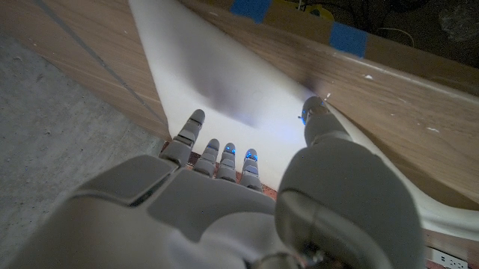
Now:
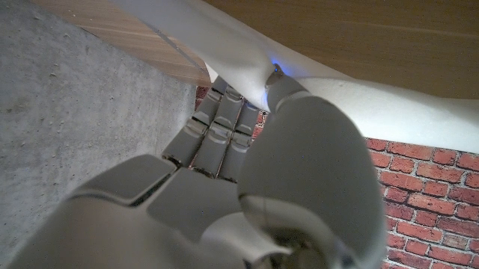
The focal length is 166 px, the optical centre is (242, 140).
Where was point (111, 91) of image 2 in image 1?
[51, 125]
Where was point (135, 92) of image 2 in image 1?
[85, 132]
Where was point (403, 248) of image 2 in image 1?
out of view
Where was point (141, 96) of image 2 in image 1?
[92, 138]
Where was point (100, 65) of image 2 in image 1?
[50, 96]
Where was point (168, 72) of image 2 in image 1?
[136, 121]
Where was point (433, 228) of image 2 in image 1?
out of view
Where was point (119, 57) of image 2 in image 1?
[80, 95]
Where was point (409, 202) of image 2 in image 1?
out of view
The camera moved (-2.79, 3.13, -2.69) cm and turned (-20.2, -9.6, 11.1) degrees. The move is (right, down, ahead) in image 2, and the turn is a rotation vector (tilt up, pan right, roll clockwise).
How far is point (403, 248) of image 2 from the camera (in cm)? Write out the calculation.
In image 1: out of view, so can't triangulate
Depth by eye ≈ 79.5 cm
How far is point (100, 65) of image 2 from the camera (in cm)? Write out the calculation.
In image 1: (50, 96)
Lens distortion: small, but non-square pixels can throw off triangulation
Depth by eye ≈ 45.3 cm
